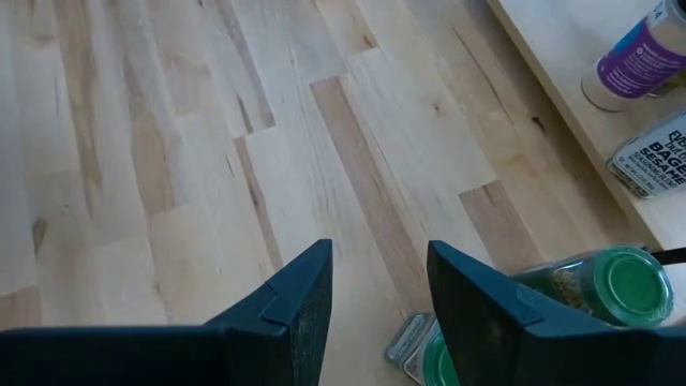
relative position of the green-lidded jars located at [616, 281] wrt fingertips in gripper coords
In inches, please.
Answer:
5.4 inches to the right, 2.2 inches down, 2.6 inches forward
